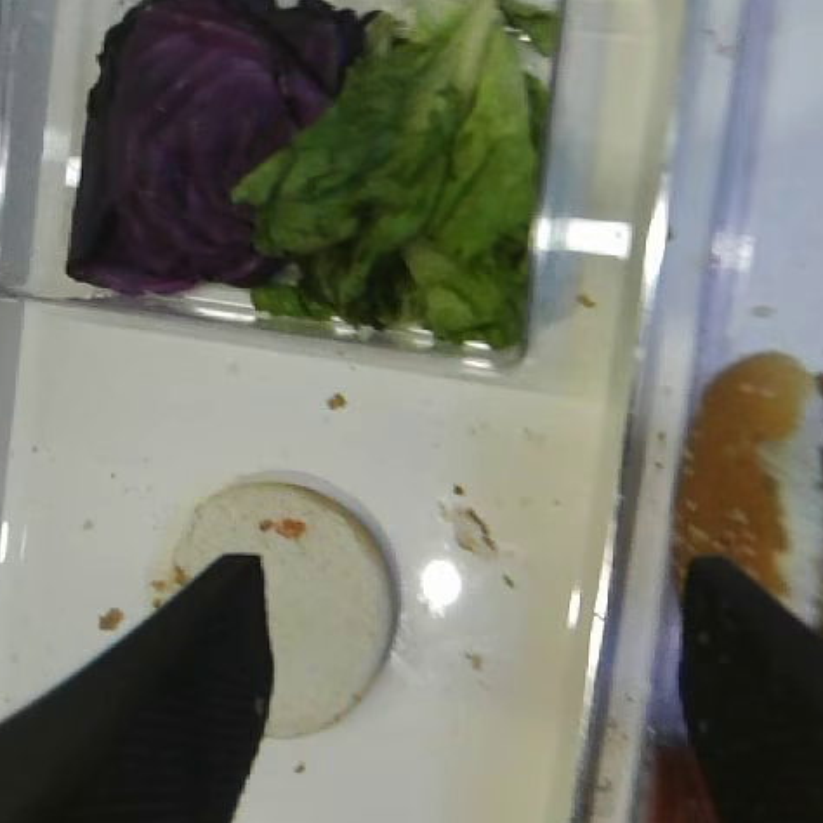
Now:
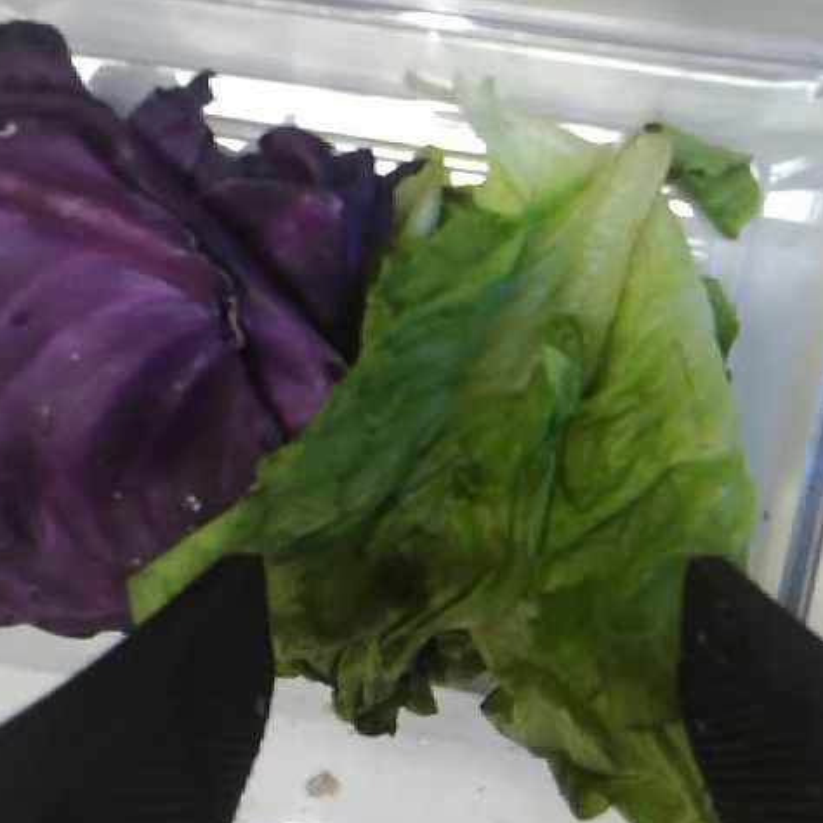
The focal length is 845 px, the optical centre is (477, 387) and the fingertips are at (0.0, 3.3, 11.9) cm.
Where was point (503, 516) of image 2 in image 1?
[418, 189]
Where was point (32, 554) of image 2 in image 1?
[183, 207]
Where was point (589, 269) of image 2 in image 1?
[461, 65]
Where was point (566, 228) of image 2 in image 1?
[451, 46]
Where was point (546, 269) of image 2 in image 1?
[440, 66]
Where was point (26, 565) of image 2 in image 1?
[179, 214]
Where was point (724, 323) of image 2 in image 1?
[539, 98]
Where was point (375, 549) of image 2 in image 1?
[351, 202]
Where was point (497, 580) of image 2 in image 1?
[413, 214]
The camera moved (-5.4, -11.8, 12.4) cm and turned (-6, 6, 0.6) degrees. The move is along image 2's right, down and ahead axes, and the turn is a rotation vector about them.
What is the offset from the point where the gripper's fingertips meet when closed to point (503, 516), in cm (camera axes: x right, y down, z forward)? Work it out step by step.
Same point in image 1: (418, 189)
Lens distortion: small
With the camera's turn undone = (418, 189) rotated by (6, -6, -0.6) degrees = (322, 91)
Parallax in y = 91 - 516 = -425 px
Pixels from centre = 91 - 387 = -296 px
Depth = (focal length · move down - pixels from centre · move ahead) / parallax = (845 · (-11.8) - (-296) · 12.4) / (-425) = (-9971 - (-3670.4)) / (-425) = -6300.6 / (-425) = 14.8 cm
Right of the camera = (x - centre x) · depth / focal length = (503 - 477) · 14.8 / 845 = 0.5 cm
Down from the camera = (y - centre y) · depth / focal length = (516 - 387) · 14.8 / 845 = 2.3 cm
Offset = (right, down, depth) - fingertips = (0.5, 2.3, 14.8) - (0.0, 3.3, 11.9) = (0.5, -1.0, 2.9) cm
Would the fingertips close on that exact spot? no
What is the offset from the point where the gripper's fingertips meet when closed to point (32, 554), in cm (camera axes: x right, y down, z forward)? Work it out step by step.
Same point in image 1: (183, 207)
Lens distortion: small
With the camera's turn undone = (183, 207) rotated by (6, -6, -0.6) degrees = (67, 105)
Parallax in y = 105 - 554 = -449 px
Pixels from centre = 105 - 387 = -282 px
Depth = (focal length · move down - pixels from centre · move ahead) / parallax = (845 · (-11.8) - (-282) · 12.4) / (-449) = (-9971 - (-3496.8)) / (-449) = -6474.2 / (-449) = 14.4 cm
Right of the camera = (x - centre x) · depth / focal length = (32 - 477) · 14.4 / 845 = -7.6 cm
Down from the camera = (y - centre y) · depth / focal length = (554 - 387) · 14.4 / 845 = 2.8 cm
Offset = (right, down, depth) - fingertips = (-7.6, 2.8, 14.4) - (0.0, 3.3, 11.9) = (-7.6, -0.5, 2.5) cm
Would the fingertips close on that exact spot? no
